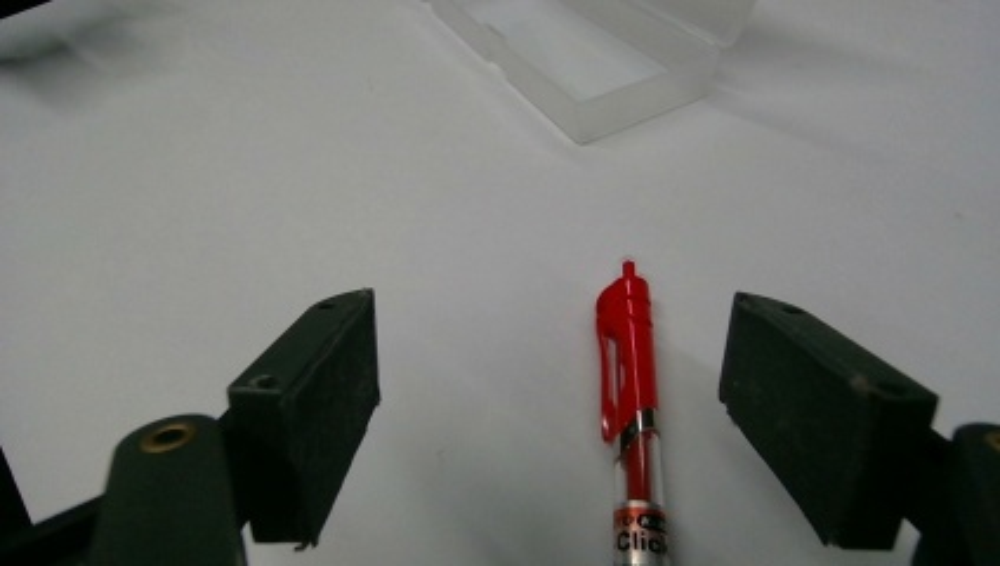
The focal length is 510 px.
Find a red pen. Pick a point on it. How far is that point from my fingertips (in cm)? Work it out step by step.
Where the fingertips would meet: at (539, 312), depth: about 11.2 cm
Red pen: at (630, 402), depth: about 13.1 cm
Ahead = object depth - fingertip depth = 13.1 - 11.2 = 1.9 cm
Right of the fingertips: about 2.5 cm
Down from the fingertips: about 2.4 cm
Distance = sqrt(ahead^2 + right^2 + down^2) = sqrt(1.9^2 + 2.5^2 + 2.4^2) = 4.0 cm
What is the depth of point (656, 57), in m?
0.25
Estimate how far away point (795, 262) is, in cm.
16.4
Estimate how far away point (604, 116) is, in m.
0.21
